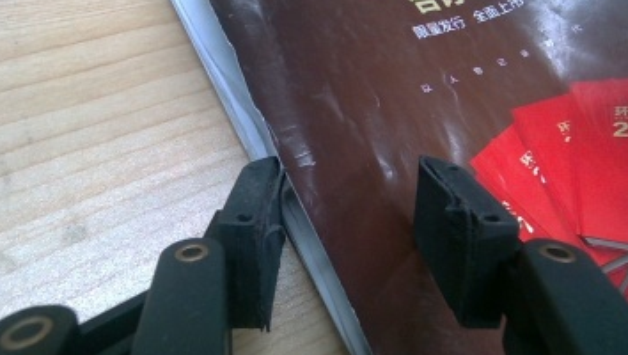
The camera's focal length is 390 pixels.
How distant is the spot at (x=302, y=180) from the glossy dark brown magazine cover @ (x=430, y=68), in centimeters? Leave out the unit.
7.2
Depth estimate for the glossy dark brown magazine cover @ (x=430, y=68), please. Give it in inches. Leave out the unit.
5.5
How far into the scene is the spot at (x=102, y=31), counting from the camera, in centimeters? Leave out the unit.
12.7
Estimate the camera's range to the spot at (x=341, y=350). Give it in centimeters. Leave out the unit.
9.8
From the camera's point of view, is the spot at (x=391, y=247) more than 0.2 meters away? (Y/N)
N
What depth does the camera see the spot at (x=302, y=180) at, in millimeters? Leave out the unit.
101
